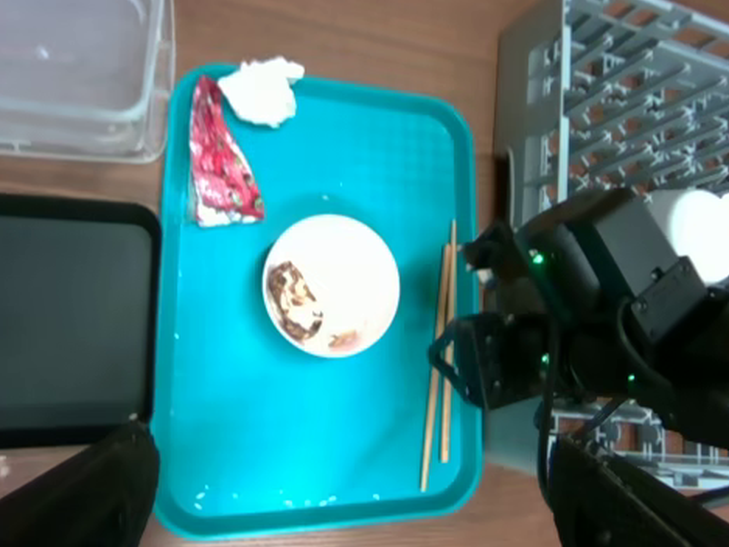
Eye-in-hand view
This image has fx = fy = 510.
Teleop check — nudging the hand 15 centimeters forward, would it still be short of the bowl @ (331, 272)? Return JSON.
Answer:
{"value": true}
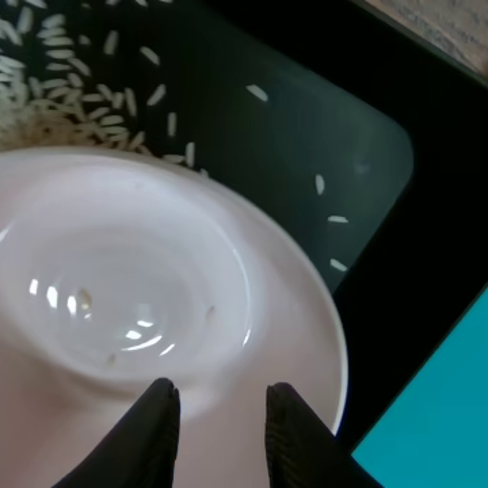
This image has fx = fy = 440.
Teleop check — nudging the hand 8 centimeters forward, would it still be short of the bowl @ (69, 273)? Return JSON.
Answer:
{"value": false}
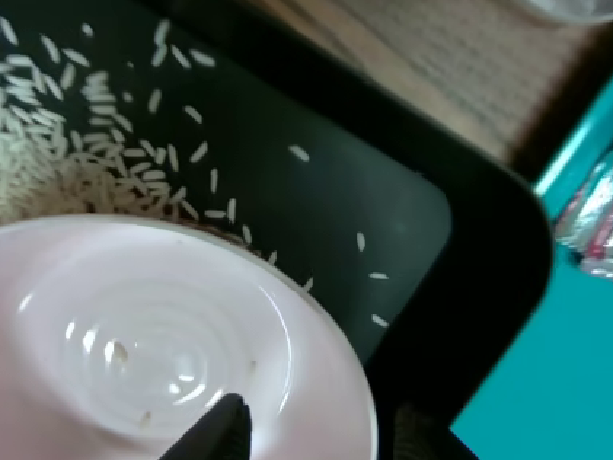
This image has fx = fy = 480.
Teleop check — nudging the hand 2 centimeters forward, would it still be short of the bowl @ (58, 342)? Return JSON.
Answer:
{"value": true}
